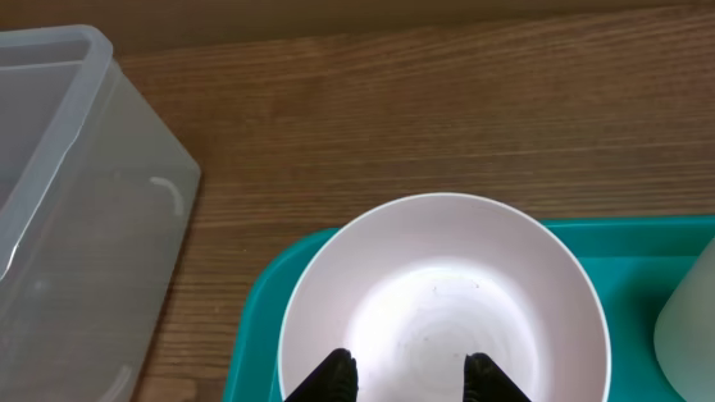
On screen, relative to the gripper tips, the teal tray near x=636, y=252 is higher.
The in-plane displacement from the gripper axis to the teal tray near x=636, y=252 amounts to 10.9 centimeters right and 2.8 centimeters down.
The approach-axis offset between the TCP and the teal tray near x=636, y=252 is 10.2 centimeters.
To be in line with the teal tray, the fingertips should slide 10.9 centimeters right.
